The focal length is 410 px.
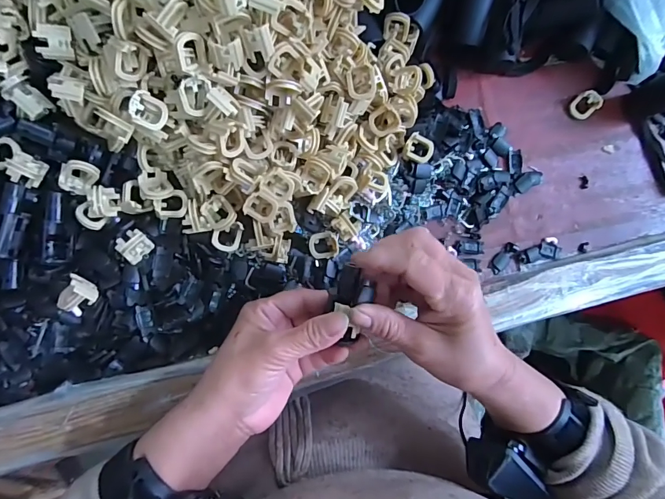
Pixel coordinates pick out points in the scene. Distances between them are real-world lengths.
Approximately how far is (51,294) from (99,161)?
108 millimetres

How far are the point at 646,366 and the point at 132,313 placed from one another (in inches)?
29.52

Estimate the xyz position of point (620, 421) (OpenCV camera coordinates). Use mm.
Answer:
(201, 120, 287)

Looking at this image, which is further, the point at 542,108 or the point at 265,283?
the point at 542,108

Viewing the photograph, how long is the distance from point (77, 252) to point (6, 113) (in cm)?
10.5

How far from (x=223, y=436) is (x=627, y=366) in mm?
701

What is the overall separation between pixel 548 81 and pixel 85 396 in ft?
1.647

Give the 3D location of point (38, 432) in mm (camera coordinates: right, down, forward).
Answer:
(-214, 133, 292)

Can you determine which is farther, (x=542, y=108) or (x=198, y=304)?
(x=542, y=108)

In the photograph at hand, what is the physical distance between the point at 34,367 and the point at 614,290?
502 millimetres

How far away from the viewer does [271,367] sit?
0.822ft

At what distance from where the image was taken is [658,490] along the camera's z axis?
267 mm

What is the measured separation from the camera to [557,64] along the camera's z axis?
42.0 centimetres

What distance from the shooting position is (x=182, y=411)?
0.249 m

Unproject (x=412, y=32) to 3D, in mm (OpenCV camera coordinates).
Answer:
(69, -189, 354)

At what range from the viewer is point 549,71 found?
0.415 metres

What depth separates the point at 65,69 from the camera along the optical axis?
0.903 feet

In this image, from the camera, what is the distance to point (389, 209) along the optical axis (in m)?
0.361

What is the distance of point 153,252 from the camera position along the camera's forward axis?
31.5 centimetres

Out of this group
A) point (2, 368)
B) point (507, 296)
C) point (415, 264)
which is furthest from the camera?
point (507, 296)

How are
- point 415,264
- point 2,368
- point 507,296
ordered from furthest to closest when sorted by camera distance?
point 507,296 > point 2,368 > point 415,264

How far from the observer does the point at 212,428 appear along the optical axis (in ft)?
0.805

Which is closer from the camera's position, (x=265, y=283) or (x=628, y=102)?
(x=265, y=283)
